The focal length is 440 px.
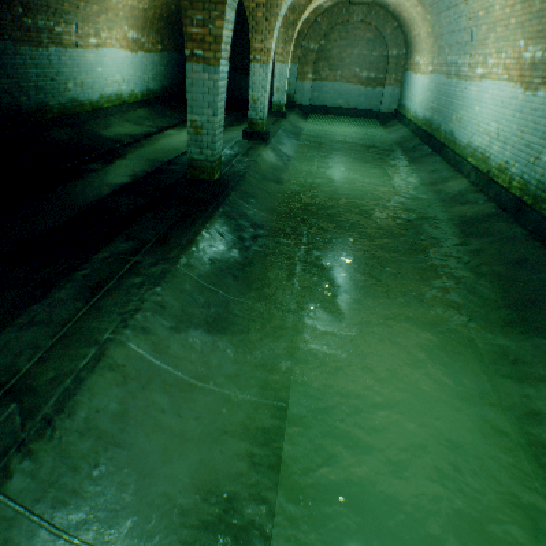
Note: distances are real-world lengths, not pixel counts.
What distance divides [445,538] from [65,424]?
7.31 feet

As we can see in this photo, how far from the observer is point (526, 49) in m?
6.86

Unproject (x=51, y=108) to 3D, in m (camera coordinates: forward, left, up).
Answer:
(9.94, 5.32, 3.96)

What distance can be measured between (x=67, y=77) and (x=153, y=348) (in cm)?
985

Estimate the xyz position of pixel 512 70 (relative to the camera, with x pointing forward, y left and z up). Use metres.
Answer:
(7.37, -4.11, 3.52)

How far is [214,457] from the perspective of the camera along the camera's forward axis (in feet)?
9.15

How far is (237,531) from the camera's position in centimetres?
243

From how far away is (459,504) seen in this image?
9.42 feet

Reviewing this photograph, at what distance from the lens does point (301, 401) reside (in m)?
3.50

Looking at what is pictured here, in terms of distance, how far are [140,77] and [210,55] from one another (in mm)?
10483

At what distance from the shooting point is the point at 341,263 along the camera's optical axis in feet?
19.1

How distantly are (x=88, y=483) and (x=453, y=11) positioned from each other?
12.0 m

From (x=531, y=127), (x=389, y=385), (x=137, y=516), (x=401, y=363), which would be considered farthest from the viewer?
(x=531, y=127)

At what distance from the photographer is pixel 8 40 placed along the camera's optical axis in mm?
8161

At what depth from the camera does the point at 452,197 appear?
820cm

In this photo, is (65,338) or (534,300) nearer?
(65,338)

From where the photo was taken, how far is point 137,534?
90.3 inches

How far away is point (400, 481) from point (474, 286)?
2975mm

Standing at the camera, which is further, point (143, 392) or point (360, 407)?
point (360, 407)

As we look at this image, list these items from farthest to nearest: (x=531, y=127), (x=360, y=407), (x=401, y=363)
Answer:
(x=531, y=127) → (x=401, y=363) → (x=360, y=407)

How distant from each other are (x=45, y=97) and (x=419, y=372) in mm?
10013

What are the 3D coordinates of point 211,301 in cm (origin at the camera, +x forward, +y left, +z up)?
(418, 59, -25)

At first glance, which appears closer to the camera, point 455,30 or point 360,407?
point 360,407
